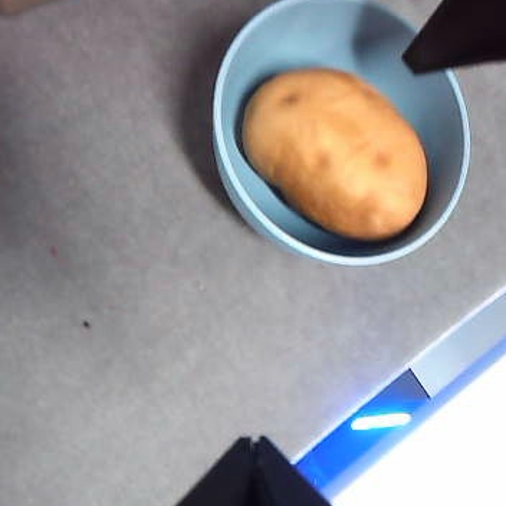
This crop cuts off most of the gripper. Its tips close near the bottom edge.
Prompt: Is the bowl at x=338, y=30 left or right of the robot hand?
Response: right

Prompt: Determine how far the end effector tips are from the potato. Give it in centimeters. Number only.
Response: 20.1

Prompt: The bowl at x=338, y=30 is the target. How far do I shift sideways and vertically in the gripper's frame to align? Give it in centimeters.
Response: right: 3.9; up: 9.4

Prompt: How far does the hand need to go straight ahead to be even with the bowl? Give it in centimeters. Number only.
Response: 23.1

